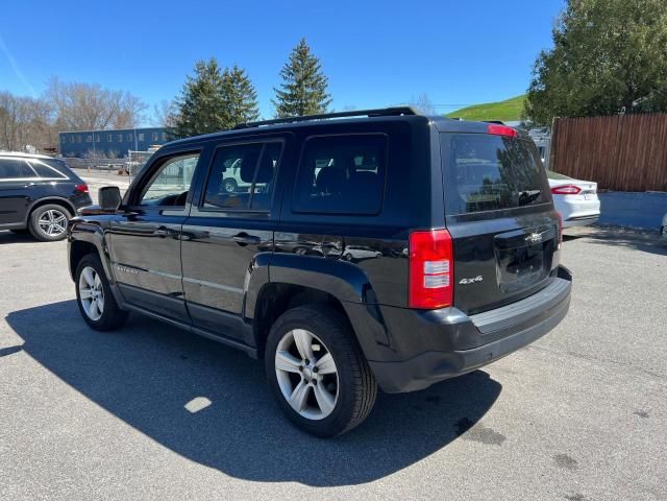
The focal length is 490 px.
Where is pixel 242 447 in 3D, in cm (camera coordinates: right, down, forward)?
(-54, 115, 290)

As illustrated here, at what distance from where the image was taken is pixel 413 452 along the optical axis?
285 centimetres

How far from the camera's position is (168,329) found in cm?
504

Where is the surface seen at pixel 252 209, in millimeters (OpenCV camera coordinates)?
(-541, -276, 3307)

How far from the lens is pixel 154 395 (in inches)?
140

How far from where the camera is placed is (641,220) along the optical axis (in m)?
12.2

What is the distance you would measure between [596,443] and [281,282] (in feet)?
6.84

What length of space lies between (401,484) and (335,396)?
63cm

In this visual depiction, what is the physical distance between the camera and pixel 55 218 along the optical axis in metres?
10.4

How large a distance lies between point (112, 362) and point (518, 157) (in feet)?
11.7

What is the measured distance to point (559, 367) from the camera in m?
3.96

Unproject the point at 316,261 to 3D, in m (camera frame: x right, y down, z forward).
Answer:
(-0.10, 0.06, 2.82)

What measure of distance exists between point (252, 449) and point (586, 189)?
8369mm

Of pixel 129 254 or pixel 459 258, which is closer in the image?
pixel 459 258

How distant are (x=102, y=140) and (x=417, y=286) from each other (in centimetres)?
8524

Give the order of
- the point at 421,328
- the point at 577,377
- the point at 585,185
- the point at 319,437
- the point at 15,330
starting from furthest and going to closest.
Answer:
the point at 585,185 → the point at 15,330 → the point at 577,377 → the point at 319,437 → the point at 421,328

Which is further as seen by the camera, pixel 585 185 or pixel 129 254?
pixel 585 185

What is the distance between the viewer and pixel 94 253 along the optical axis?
495 centimetres

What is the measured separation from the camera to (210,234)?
138 inches

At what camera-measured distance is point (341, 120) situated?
119 inches

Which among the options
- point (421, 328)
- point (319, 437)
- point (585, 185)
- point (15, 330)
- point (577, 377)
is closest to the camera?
point (421, 328)

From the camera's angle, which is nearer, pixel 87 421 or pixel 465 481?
pixel 465 481

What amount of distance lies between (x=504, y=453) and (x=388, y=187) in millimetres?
1654
